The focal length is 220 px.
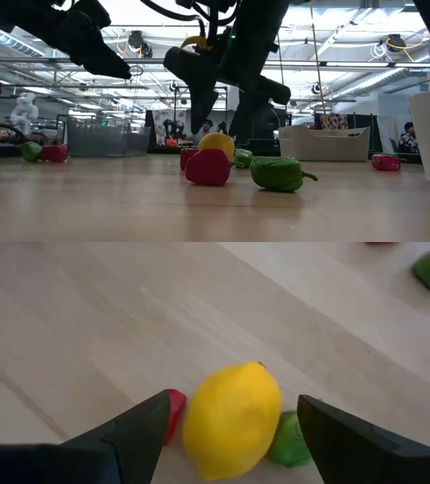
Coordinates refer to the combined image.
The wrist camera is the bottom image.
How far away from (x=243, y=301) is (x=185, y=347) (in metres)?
0.06

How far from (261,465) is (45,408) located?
0.17 m

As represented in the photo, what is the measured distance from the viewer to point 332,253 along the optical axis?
0.589 ft

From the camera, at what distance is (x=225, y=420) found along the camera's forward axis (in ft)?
0.36

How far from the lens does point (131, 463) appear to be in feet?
0.22

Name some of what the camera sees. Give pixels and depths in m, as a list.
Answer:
- lemon [231,418]: 0.111 m

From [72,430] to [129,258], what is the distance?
0.482ft

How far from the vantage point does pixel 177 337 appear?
0.17 m

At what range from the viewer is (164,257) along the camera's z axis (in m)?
0.19

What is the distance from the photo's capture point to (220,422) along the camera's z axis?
0.362 feet

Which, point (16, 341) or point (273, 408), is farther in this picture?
point (16, 341)

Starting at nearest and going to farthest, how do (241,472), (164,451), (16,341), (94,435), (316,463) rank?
1. (94,435)
2. (316,463)
3. (241,472)
4. (164,451)
5. (16,341)

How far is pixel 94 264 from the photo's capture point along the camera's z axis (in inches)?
7.39

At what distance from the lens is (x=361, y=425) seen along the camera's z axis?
74mm

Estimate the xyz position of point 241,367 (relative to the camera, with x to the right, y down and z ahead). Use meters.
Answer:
(0.015, 0.002, 0.127)

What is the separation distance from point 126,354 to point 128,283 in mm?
62

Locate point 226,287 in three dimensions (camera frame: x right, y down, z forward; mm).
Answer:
(8, -62, 177)

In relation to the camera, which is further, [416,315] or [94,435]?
[416,315]
